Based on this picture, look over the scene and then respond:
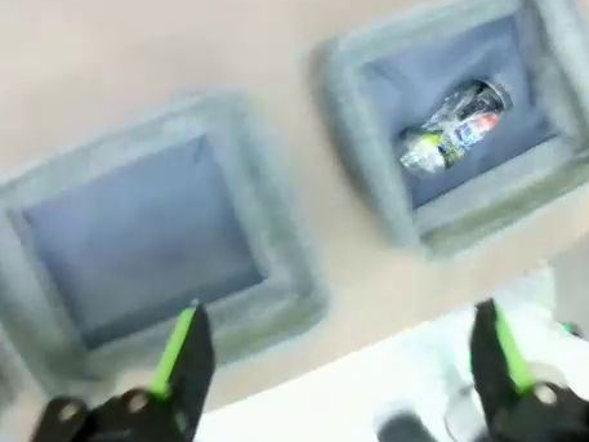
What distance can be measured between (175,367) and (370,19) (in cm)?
40.8

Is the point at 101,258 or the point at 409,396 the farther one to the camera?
the point at 409,396

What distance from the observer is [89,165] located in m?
0.392

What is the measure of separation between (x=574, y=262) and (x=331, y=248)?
5.209 ft

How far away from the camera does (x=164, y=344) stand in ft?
1.451

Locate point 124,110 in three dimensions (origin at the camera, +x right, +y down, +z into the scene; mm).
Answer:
(-156, -99, 399)

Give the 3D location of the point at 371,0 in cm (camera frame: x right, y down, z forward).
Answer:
(7.6, -21.9, 42.6)

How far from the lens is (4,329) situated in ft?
1.124

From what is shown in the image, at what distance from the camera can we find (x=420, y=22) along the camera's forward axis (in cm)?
38.3

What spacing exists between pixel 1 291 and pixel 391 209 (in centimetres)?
36.1

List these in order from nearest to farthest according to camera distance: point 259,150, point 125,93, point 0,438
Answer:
1. point 259,150
2. point 125,93
3. point 0,438

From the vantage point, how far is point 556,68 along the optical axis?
0.438 meters

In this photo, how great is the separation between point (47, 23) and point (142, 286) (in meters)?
0.266

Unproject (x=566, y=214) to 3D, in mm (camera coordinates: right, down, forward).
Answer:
(349, -4, 532)

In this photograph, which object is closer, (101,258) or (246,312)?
(101,258)

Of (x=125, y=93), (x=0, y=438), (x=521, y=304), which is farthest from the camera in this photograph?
(x=521, y=304)

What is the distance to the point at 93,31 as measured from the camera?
37.8 cm

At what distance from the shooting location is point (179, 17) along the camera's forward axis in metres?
0.393

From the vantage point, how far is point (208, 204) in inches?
16.92

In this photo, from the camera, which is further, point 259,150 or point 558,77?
point 558,77

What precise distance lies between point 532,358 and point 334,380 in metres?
0.288

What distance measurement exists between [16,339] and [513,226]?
1.546 feet

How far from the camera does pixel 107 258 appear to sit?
1.372ft
